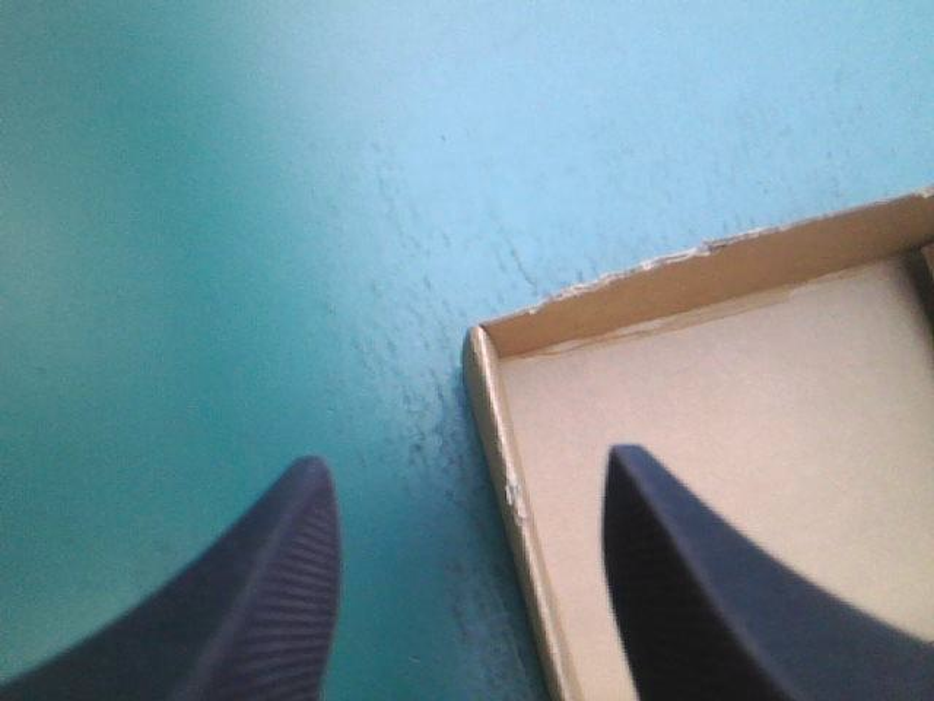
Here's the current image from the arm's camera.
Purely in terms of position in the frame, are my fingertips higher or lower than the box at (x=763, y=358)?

lower

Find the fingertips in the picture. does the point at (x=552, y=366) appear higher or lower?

higher

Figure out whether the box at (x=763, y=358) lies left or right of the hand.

right

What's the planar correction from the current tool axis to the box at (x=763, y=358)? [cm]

right by 13.9 cm, down by 6.5 cm

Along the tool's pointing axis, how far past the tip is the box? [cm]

approx. 20.2 cm

